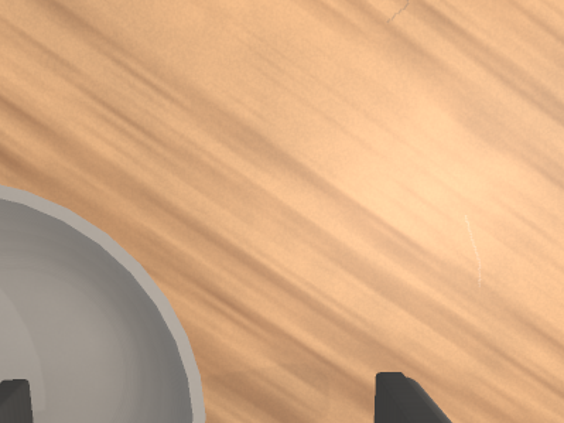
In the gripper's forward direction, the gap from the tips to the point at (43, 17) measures 1.7 cm.
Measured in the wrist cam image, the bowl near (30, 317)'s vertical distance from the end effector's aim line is 2.3 cm up.
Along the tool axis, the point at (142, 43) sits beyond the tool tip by 1.7 cm.
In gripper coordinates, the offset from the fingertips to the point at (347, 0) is 3.9 cm to the right, 11.1 cm up and 1.7 cm forward.
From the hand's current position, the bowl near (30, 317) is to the left.
